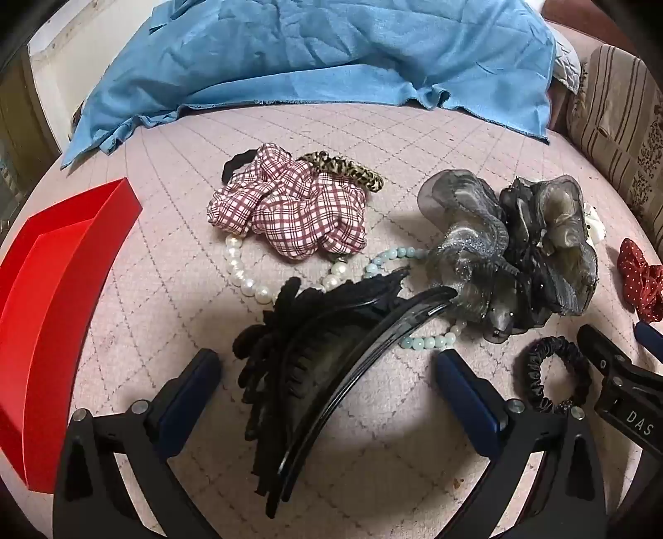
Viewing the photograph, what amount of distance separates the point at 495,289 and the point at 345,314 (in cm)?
6.8

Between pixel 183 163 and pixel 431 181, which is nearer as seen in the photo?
pixel 431 181

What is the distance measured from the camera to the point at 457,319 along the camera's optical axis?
113 millimetres

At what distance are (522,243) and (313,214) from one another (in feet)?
0.337

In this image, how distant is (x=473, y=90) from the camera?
0.290m

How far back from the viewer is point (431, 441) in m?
0.084

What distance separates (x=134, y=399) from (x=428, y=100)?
45.0 centimetres

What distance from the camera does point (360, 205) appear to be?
131mm

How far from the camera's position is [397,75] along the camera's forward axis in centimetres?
29.7

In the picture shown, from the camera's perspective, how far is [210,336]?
113 mm

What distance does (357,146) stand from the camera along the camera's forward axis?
0.674 ft

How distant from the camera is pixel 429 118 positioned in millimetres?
256

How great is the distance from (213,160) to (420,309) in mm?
221

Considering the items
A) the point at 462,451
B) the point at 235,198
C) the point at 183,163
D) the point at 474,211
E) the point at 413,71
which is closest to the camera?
the point at 462,451

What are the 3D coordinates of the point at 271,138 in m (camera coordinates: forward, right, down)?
(0.220, -0.057, -0.139)

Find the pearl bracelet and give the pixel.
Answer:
(245, 278)

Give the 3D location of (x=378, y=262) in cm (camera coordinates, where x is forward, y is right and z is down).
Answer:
(13.6, 2.7, -0.9)

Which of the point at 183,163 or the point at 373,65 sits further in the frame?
the point at 373,65
